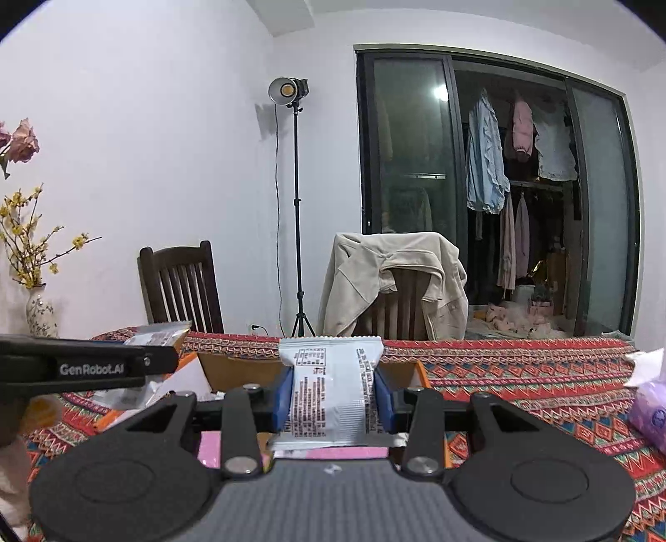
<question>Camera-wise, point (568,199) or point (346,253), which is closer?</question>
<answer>Point (346,253)</answer>
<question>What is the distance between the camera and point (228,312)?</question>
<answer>1386 millimeters</answer>
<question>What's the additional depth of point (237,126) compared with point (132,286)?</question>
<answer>561 millimeters</answer>
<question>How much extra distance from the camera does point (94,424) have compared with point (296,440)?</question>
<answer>198 millimeters</answer>
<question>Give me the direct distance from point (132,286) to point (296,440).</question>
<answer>926 millimeters</answer>
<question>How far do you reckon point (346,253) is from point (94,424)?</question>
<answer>1009 millimeters</answer>
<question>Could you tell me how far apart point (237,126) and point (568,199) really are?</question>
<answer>3614 millimeters</answer>
